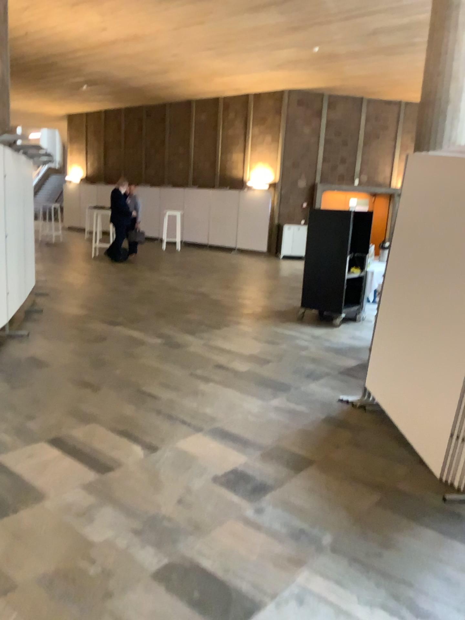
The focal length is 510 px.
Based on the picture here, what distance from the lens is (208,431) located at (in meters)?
3.46

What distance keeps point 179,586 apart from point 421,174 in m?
2.75

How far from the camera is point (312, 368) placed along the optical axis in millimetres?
4910

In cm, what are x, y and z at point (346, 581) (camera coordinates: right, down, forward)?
(47, 113, 213)

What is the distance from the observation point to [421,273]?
3279 millimetres

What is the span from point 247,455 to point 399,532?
39.6 inches

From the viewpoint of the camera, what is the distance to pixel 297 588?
2.07 metres

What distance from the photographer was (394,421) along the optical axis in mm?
3578

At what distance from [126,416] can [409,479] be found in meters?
1.90

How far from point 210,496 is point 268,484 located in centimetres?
35

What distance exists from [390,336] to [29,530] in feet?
8.57

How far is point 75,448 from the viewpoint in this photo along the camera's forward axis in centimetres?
311

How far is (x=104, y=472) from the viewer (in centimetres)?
286

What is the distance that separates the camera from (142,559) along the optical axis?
2.19 metres

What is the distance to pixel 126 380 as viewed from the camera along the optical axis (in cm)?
430

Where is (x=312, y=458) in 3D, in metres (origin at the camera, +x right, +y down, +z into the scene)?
(0.49, 0.93, 3.18)

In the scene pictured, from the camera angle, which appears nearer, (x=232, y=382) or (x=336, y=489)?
(x=336, y=489)

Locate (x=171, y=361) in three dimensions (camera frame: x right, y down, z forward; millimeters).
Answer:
(-579, 496, 4832)

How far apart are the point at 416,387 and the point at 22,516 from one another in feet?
7.76
